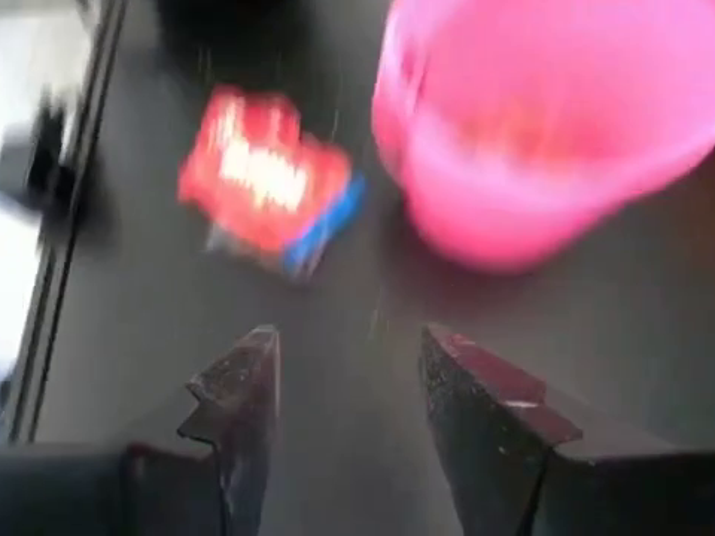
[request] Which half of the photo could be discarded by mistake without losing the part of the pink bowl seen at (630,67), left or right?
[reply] left
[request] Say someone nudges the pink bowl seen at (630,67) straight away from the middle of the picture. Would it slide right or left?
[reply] right
